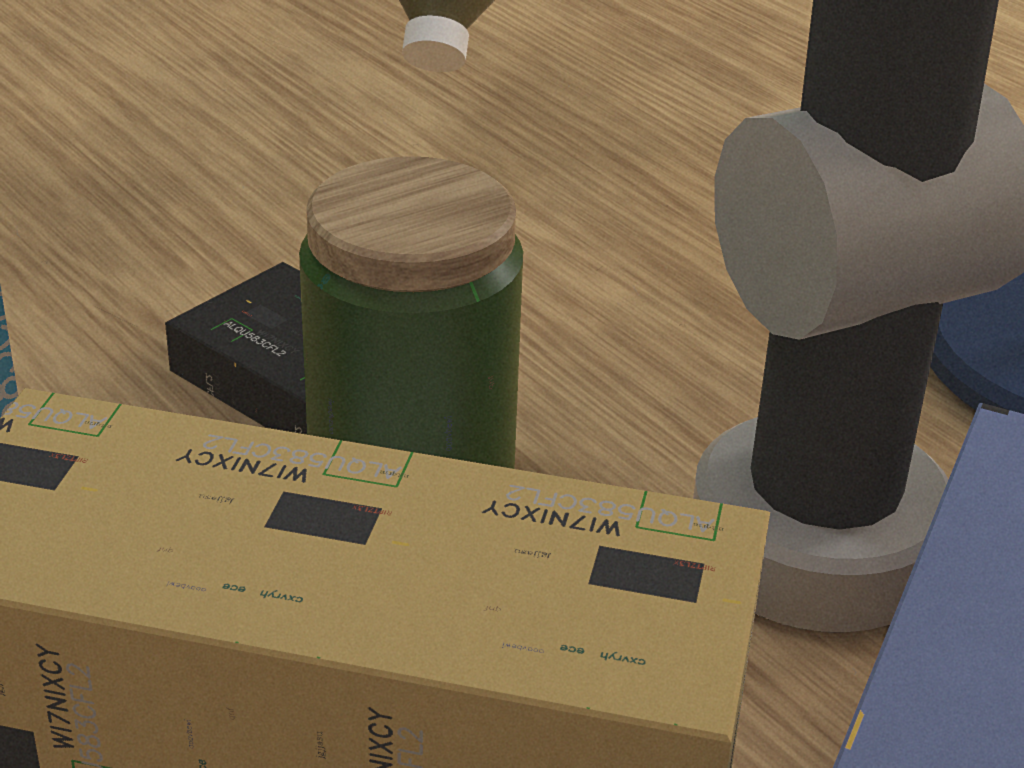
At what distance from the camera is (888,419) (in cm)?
59.8

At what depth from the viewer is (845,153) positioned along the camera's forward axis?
53.9 cm

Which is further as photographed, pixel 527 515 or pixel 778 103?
pixel 778 103

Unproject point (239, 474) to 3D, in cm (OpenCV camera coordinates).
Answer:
(-5.2, 1.7, 33.1)

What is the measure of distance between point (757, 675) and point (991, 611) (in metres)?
0.288

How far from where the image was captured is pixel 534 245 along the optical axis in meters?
0.846

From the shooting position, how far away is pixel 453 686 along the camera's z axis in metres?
0.288

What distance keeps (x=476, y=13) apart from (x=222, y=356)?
22.1 centimetres

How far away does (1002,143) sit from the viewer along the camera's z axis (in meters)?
0.556

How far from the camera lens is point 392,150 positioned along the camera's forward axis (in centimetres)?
92.2

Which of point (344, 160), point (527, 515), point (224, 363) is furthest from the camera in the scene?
point (344, 160)

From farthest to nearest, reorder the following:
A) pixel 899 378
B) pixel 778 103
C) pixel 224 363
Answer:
1. pixel 778 103
2. pixel 224 363
3. pixel 899 378

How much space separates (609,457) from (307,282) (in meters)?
0.163

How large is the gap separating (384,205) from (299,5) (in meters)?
0.500

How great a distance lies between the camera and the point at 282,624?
0.298 m

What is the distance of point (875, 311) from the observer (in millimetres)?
560

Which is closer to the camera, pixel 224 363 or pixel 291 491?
pixel 291 491

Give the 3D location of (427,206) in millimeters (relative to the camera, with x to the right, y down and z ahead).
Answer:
(-30, -62, 611)

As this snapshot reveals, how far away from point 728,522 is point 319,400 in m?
0.328

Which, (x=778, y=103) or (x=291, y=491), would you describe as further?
(x=778, y=103)

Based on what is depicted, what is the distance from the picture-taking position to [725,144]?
58.0cm

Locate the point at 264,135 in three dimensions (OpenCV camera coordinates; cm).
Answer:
(-13.2, -13.2, 93.1)

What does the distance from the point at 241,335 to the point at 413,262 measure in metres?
0.166
